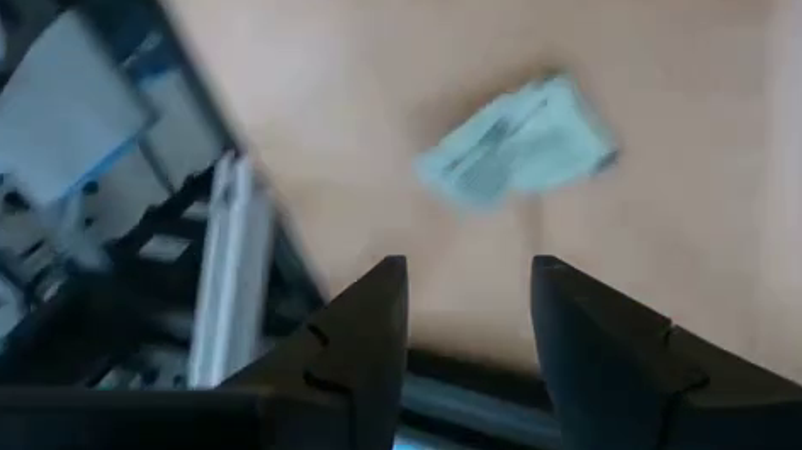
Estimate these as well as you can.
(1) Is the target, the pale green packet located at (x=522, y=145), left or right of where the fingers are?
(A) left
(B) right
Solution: B
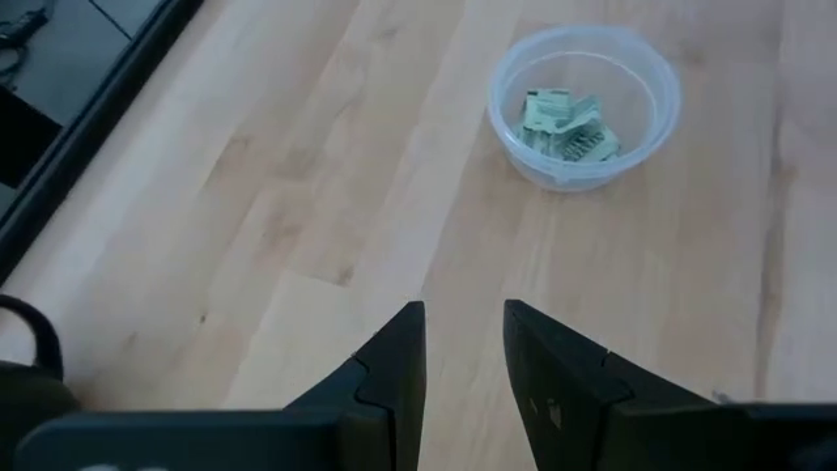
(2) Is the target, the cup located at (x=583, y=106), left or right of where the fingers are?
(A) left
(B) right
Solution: B
